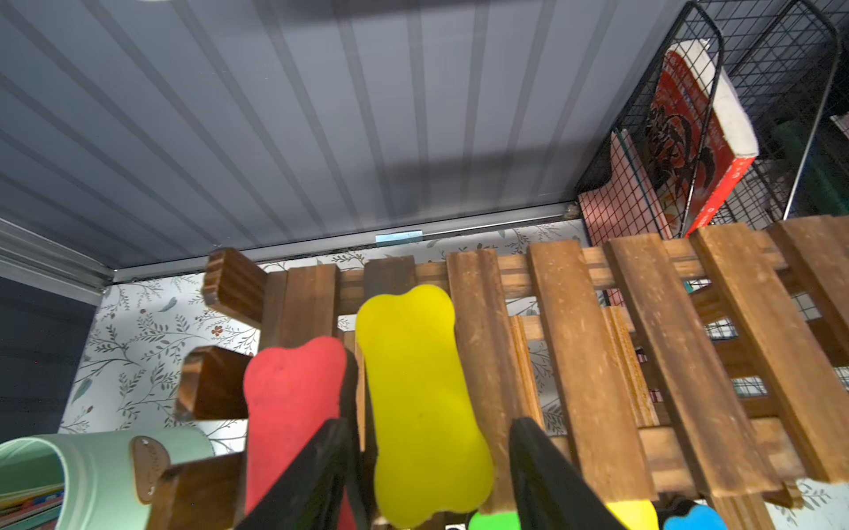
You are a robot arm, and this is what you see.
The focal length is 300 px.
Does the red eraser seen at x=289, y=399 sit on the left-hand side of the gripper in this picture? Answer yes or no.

Yes

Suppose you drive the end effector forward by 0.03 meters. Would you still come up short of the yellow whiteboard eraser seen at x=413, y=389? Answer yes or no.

No

